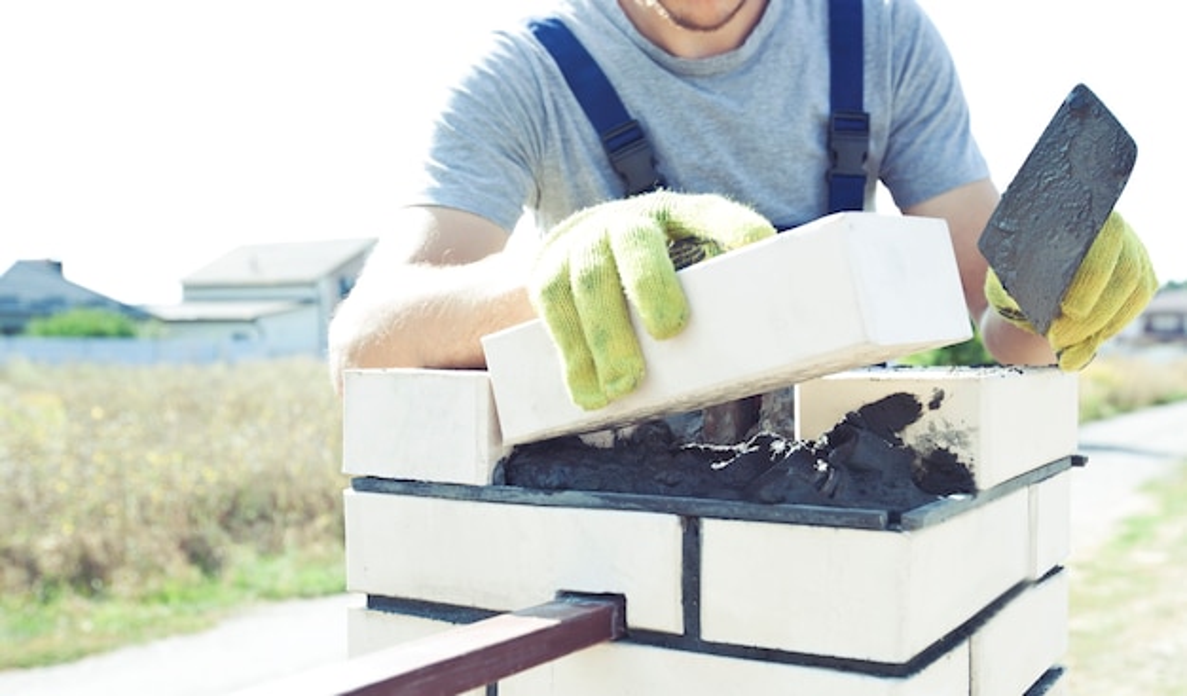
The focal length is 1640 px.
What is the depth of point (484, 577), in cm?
102.0
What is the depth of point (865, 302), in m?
0.85
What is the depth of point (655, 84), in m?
1.34
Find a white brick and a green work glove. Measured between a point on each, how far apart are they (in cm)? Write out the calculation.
White brick: pixel (761, 323), depth ≈ 88.8 cm
Green work glove: pixel (624, 275), depth ≈ 89.1 cm
Offset across the image ≈ 7.8 cm
Depth offset = 89.1 − 88.8 = 0.3 cm
Total distance = √(offset across the image² + depth offset²) = √(7.8² + 0.3²) = 7.8 cm
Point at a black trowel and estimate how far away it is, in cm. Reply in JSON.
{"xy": [1059, 203], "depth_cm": 96.9}
